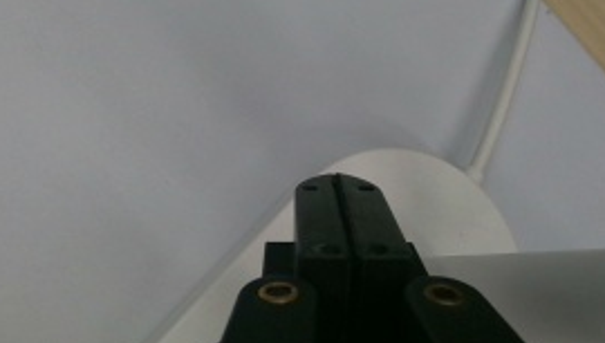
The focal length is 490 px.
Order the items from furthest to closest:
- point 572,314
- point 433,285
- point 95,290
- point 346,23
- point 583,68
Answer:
point 583,68 → point 346,23 → point 95,290 → point 572,314 → point 433,285

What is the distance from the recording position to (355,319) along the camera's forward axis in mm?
79

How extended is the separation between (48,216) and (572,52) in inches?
9.94

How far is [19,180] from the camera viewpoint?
0.544 feet

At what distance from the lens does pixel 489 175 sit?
0.22 metres

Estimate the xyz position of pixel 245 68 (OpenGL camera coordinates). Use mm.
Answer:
(-23, 42, -199)

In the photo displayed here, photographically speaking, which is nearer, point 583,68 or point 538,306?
point 538,306

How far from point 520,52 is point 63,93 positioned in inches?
7.98

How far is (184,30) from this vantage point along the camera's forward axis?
0.19 m

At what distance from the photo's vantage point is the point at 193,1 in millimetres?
198

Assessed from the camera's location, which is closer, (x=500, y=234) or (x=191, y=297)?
(x=191, y=297)

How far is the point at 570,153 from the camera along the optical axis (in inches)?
9.40

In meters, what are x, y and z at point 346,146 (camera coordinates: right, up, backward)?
(0.018, 0.010, -0.205)

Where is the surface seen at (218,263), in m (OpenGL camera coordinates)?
(-0.031, -0.034, -0.180)

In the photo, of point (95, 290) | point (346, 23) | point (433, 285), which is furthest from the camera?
point (346, 23)

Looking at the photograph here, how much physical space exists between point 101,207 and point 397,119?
12.6cm

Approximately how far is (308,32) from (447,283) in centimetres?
15.6

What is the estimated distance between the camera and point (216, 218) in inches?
7.22

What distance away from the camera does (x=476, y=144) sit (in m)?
0.23

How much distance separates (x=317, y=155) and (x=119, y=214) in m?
0.08

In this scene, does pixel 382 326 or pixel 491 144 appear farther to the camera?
pixel 491 144

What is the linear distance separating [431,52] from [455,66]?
0.01 meters

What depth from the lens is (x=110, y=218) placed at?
0.565 feet
